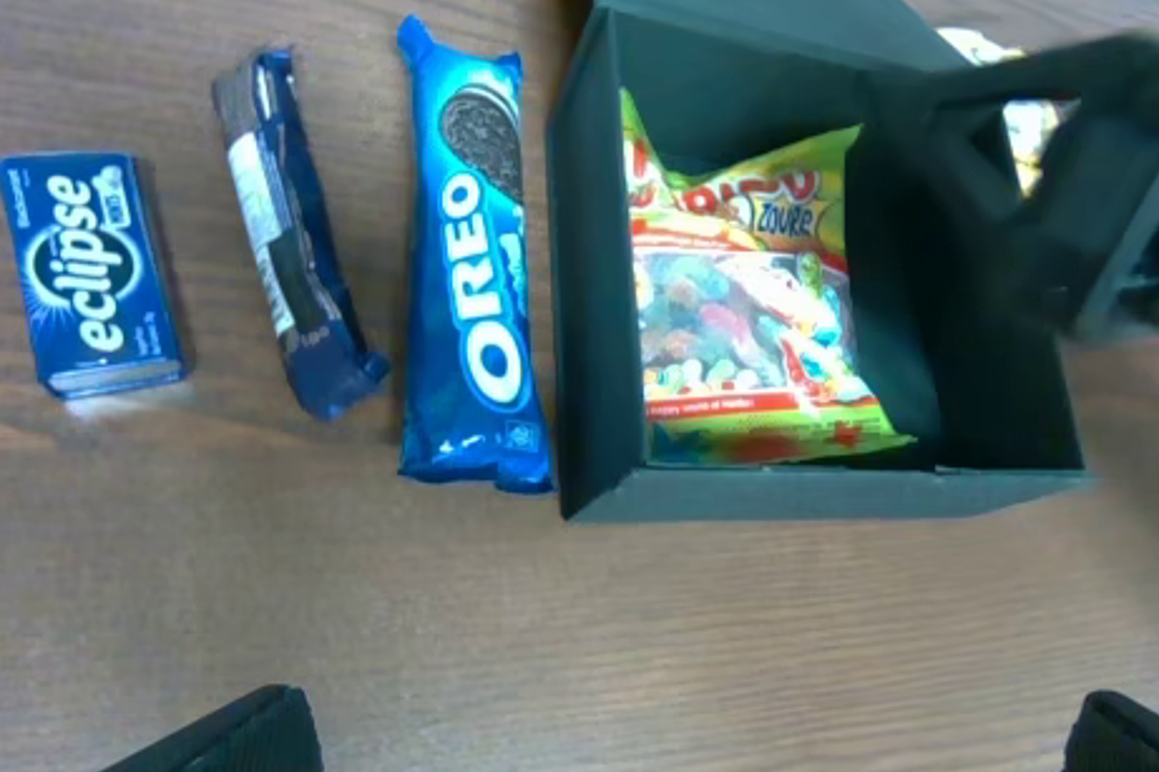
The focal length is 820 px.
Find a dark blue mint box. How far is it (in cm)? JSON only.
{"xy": [106, 343], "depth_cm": 25.5}
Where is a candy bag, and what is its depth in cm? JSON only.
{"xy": [760, 401], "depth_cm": 34.2}
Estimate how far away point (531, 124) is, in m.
0.368
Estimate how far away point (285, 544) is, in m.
0.280
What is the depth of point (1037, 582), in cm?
40.8
